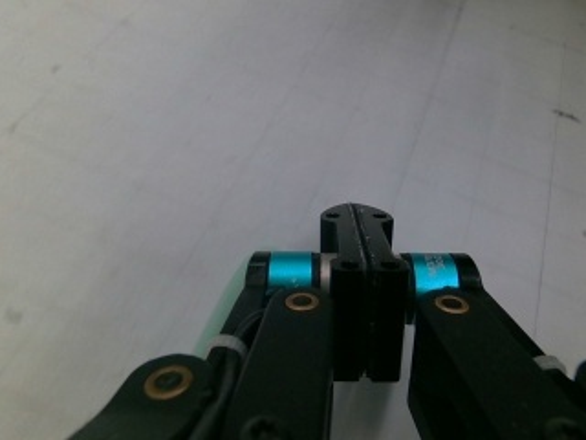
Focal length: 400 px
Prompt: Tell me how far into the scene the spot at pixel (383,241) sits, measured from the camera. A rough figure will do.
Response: 0.08 m.

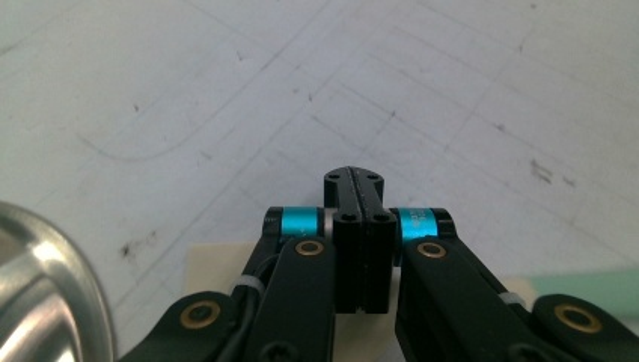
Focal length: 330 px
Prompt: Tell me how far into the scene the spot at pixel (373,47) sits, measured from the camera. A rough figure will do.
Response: 0.14 m.

